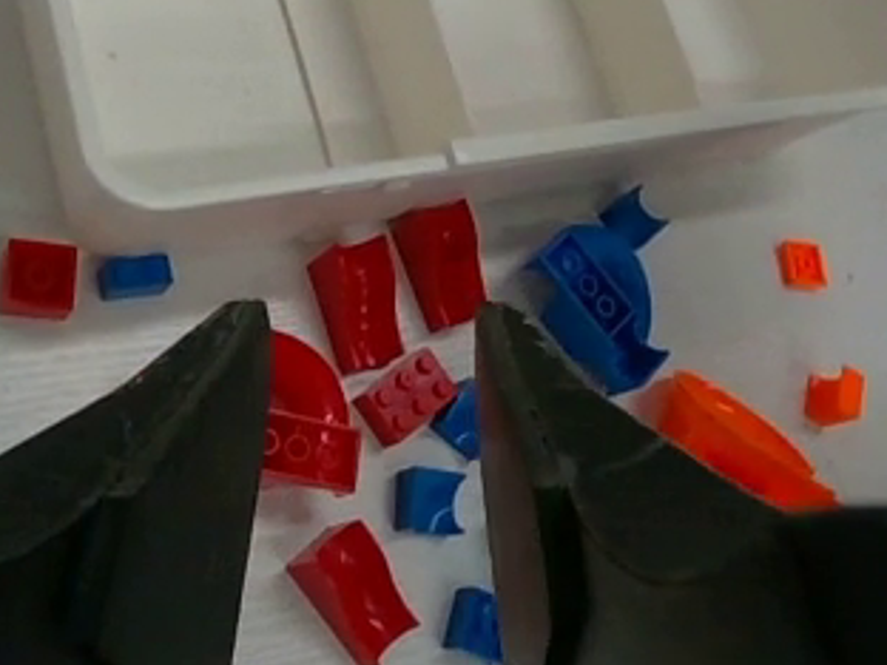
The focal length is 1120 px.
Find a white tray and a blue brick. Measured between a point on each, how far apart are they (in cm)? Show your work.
White tray: pixel (305, 24), depth ≈ 32.8 cm
Blue brick: pixel (129, 274), depth ≈ 27.0 cm
Gap across the image ≈ 7.9 cm
Depth gap = 32.8 - 27.0 = 5.8 cm
Straight-line distance = sqrt(gap across the image^2 + depth gap^2) = sqrt(7.9^2 + 5.8^2) = 9.8 cm
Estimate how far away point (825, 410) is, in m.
0.37
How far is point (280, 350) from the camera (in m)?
0.28
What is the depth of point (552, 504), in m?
0.08
